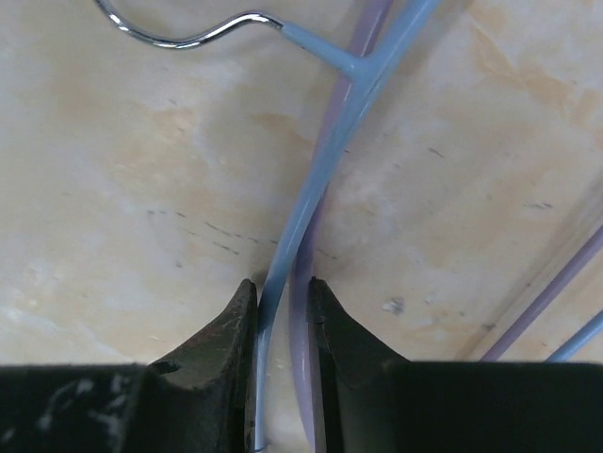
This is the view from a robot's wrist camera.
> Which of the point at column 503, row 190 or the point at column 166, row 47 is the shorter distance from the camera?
The point at column 166, row 47
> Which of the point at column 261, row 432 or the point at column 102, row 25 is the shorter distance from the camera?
The point at column 102, row 25
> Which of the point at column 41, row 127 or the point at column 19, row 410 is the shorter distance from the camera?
The point at column 19, row 410
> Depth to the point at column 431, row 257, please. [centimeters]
15.3 cm
